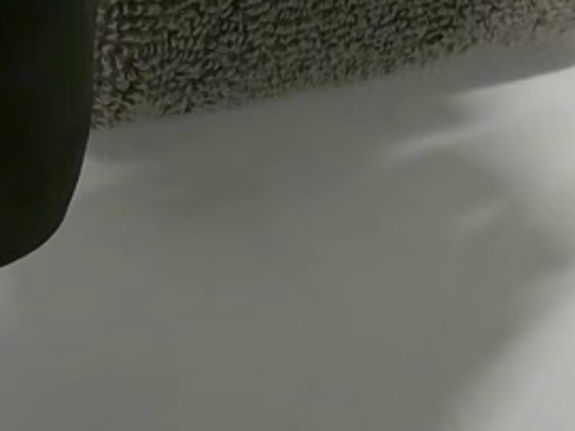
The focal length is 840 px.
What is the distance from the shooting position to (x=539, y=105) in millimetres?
290

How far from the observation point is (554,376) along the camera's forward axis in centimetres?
21.8

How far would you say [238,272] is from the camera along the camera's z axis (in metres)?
0.207

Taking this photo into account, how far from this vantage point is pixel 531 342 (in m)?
0.222

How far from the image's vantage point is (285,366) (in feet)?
0.643

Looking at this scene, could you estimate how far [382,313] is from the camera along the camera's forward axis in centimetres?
21.2

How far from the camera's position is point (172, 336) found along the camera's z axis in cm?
19.3

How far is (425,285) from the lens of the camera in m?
0.222
